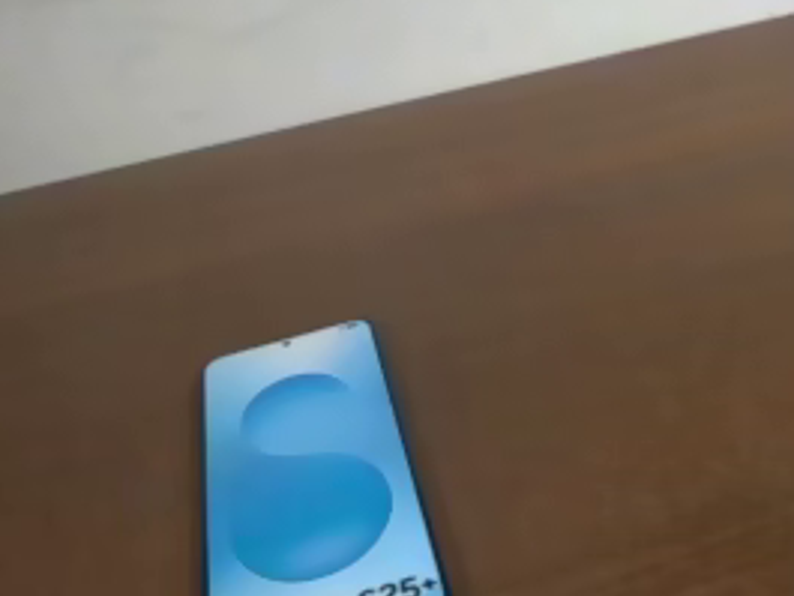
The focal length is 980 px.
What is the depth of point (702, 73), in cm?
58.6
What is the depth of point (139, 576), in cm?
33.1
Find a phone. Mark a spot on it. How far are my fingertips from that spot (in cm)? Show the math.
Where the fingertips would meet: pixel (396, 559), depth ≈ 9.5 cm
Phone: pixel (328, 591), depth ≈ 30.0 cm
Forward = object depth - fingertip depth = 30.0 - 9.5 = 20.5 cm
Right of the fingertips ≈ -2.3 cm
Down from the fingertips ≈ 8.3 cm
Total distance = √(forward² + right² + down²) = √(20.5² + (-2.3)² + 8.3²) = 22.2 cm
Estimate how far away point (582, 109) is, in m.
0.575
